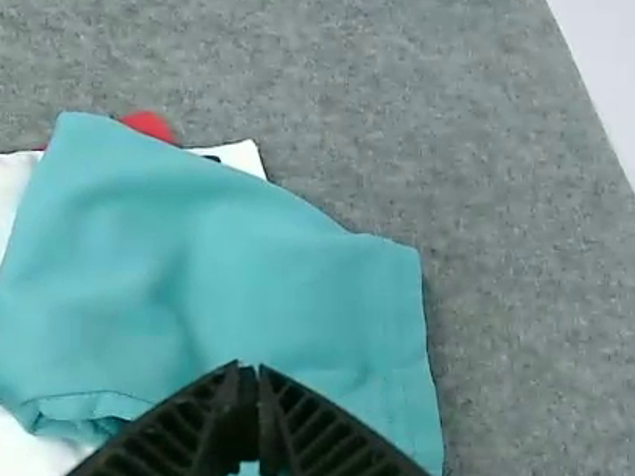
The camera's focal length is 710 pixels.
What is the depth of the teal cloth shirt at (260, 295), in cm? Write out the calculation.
Physical span ≈ 15.6 cm
Edge pixels: (1, 268), (422, 312)
Span in the image = √((422 − 1)² + (312 − 268)²) = 423 px
Distance = focal length × physical span ÷ span in the image = 710 × 15.6 ÷ 423 = 26.2 cm
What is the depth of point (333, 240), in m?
0.288
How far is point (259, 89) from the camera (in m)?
0.350
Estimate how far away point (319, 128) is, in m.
0.353
